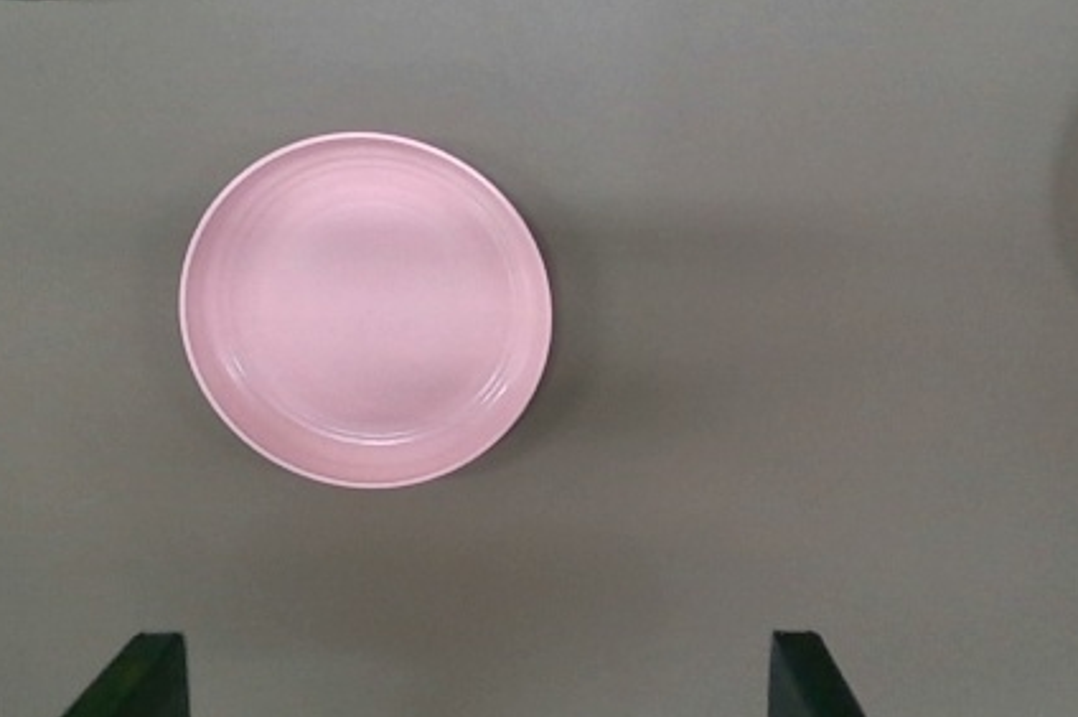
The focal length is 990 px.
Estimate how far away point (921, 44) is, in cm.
52.4
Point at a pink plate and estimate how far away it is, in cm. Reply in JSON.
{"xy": [364, 283], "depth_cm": 54.6}
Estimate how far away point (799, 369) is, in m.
0.568
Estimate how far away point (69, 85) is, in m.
0.519
